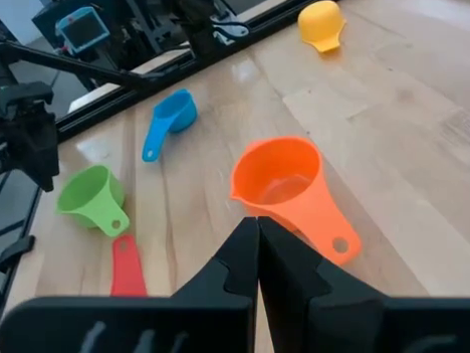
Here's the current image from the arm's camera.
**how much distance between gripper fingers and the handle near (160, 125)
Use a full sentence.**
The Euclidean distance from the gripper fingertips to the handle near (160, 125) is 38.2 centimetres.

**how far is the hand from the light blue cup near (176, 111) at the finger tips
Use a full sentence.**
From the end effector fingertips to the light blue cup near (176, 111) it is 41.6 centimetres.

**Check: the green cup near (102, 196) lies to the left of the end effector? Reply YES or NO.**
YES.

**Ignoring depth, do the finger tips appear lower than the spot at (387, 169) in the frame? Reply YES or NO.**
YES.

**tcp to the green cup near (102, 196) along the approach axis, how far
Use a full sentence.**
Counting only the direction the gripper points, the green cup near (102, 196) is ahead of the jaw tips by 24.9 centimetres.

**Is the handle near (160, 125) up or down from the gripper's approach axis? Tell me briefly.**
It's down in the gripper's frame.

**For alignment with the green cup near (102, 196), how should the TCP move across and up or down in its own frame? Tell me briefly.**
Move the gripper 15.1 centimetres left and 10.2 centimetres down.

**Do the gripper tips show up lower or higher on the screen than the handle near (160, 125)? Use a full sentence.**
The gripper tips are lower in the image.

